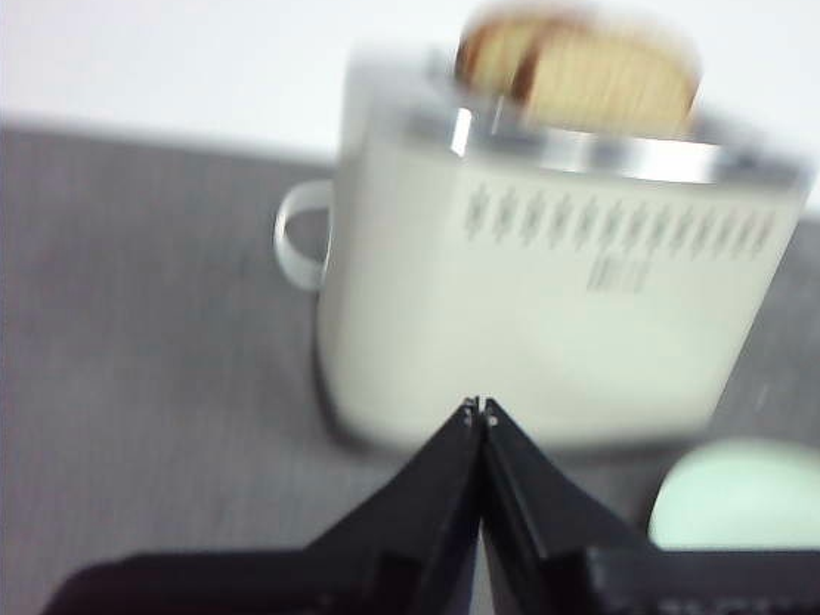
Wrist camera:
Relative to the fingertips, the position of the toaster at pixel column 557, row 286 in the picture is higher.
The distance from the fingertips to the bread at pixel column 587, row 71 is 24.5 centimetres.
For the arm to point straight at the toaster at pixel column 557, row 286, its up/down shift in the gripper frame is 4.2 centimetres down.
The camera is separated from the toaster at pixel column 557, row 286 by 32.5 centimetres.
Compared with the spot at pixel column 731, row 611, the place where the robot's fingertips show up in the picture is higher.
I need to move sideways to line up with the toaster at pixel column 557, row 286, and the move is 3.8 centimetres to the right.
